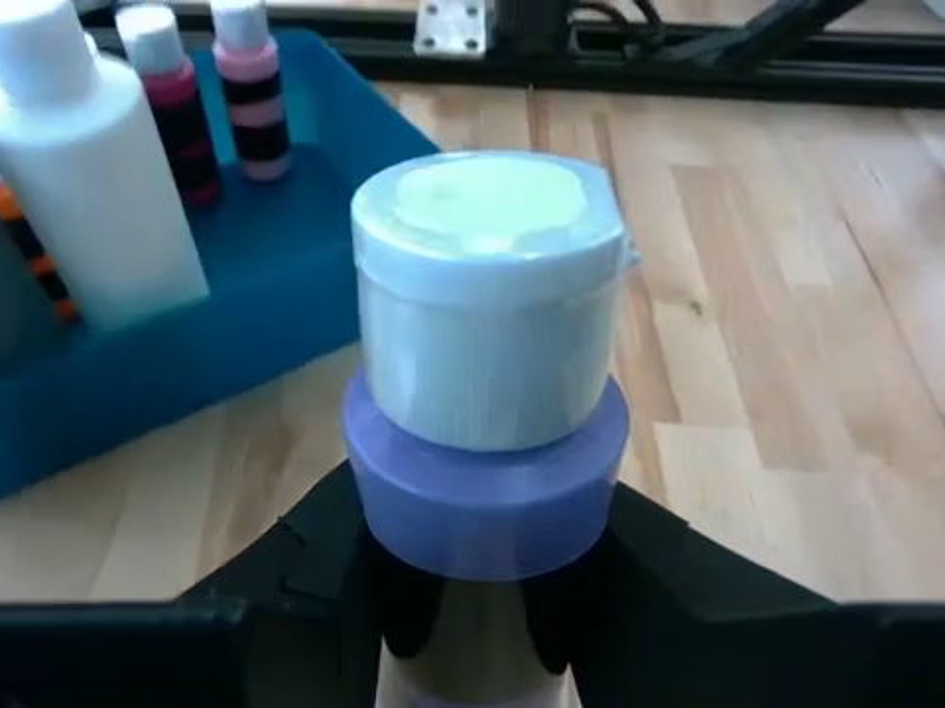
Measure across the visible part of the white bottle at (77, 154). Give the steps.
True span ≈ 4.7 cm
Opposite edges: (7, 181), (154, 126)
Apparent span = √((154 − 7)² + (181 − 126)²) = 157 px
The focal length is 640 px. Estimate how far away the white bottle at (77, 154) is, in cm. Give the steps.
Distance from the camera = focal length × true span / apparent span = 640 × 4.7 / 157 = 19.2 cm
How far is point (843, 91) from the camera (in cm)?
44.1
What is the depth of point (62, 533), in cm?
24.6
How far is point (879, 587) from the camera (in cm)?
23.8
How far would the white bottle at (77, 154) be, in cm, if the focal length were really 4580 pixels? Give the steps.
Distance from the camera = focal length × true span / apparent span = 4580 × 4.7 / 157 = 137.1 cm
